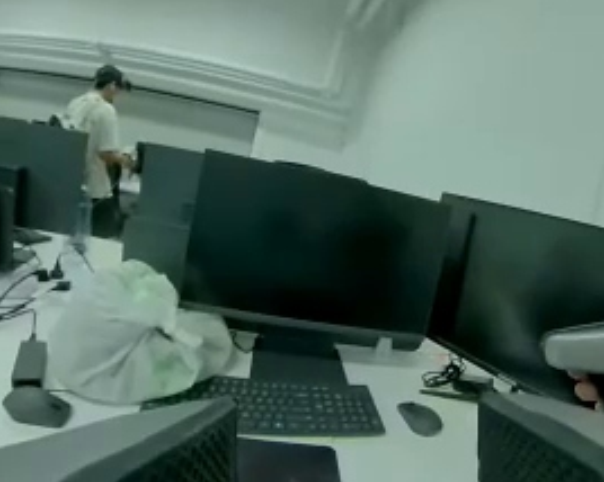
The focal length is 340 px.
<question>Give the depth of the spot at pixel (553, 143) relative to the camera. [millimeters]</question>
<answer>793mm</answer>
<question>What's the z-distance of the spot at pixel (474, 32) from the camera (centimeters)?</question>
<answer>134.6cm</answer>
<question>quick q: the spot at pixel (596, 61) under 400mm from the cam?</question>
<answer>nope</answer>
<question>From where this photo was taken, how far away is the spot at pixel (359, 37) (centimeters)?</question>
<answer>305.7cm</answer>
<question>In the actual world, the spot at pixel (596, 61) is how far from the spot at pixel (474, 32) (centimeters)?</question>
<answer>88.5cm</answer>
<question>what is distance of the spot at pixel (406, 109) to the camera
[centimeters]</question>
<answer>205.4cm</answer>
